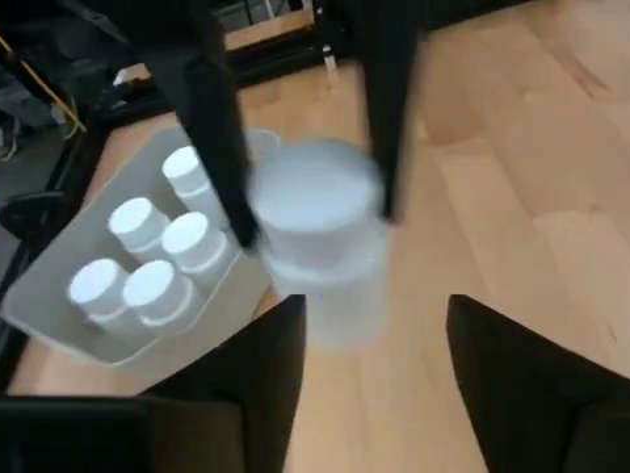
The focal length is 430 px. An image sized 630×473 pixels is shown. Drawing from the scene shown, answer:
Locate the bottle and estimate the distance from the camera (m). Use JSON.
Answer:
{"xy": [320, 243], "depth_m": 0.113}

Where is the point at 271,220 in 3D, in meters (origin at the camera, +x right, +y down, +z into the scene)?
(-0.012, -0.004, 0.115)

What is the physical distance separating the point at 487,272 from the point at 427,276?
4.1 cm

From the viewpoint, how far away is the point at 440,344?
0.266 meters

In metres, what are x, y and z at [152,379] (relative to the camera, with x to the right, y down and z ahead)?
(-0.099, 0.087, 0.261)

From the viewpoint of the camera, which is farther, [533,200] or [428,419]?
[533,200]

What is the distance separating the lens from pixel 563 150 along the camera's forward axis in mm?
332

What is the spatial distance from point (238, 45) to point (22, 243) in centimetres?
36.8

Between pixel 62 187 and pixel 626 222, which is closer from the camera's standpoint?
pixel 626 222

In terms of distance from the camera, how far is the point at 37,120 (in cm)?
258.7

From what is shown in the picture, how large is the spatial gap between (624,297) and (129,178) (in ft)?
1.201

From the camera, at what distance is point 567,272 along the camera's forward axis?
0.270 m

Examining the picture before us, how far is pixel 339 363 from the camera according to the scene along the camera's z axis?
27.8 centimetres

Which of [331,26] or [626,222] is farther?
[331,26]

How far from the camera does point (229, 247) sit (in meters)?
0.305

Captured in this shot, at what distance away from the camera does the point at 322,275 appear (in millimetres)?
123

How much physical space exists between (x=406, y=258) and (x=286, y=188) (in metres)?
0.210

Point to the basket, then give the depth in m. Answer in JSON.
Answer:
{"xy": [62, 281], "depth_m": 0.319}

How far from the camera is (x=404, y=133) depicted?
11.4 centimetres
